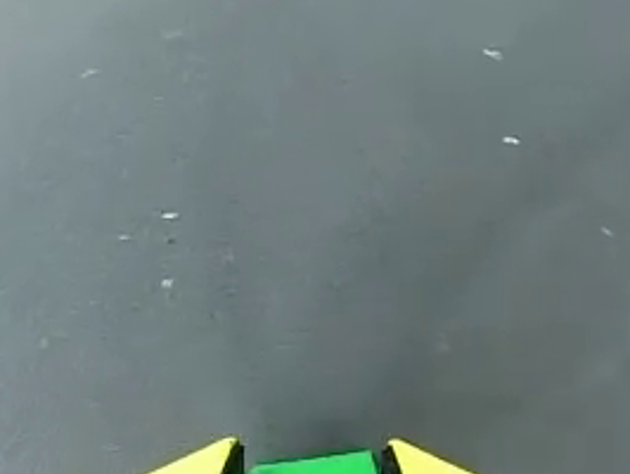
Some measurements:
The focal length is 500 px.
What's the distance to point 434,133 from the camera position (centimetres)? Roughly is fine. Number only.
13
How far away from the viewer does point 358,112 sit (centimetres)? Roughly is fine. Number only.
13
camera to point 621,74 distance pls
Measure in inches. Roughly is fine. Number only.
5
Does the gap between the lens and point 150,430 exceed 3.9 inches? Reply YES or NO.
YES
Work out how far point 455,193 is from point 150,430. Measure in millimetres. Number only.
103
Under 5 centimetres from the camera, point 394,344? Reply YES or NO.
NO
